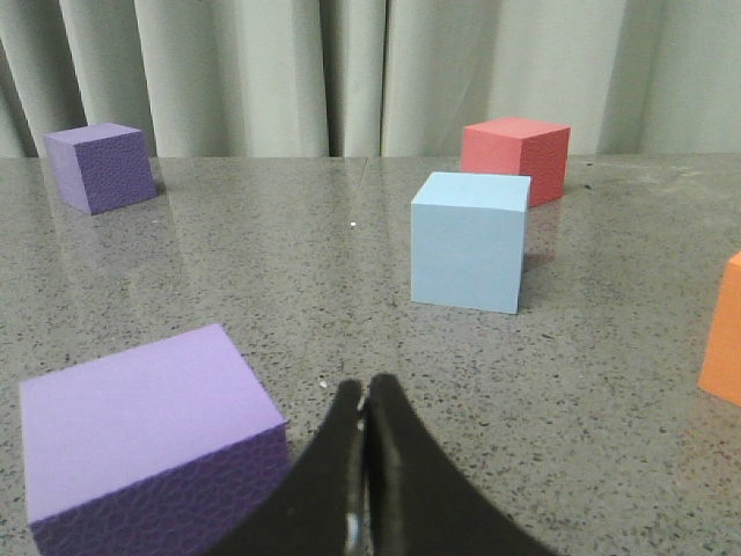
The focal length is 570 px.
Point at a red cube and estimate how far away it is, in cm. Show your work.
Location: (518, 154)
Edge pixels: (461, 151), (566, 168)
Span in pixels = √((566 − 461)² + (168 − 151)²) = 106 px
Physical span ≈ 8.7 cm
Depth = focal length × physical span ÷ span in pixels = 570 × 8.7 ÷ 106 = 46.8 cm
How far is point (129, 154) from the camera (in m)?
0.49
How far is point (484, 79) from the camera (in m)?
0.61
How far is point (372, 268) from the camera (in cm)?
37.2
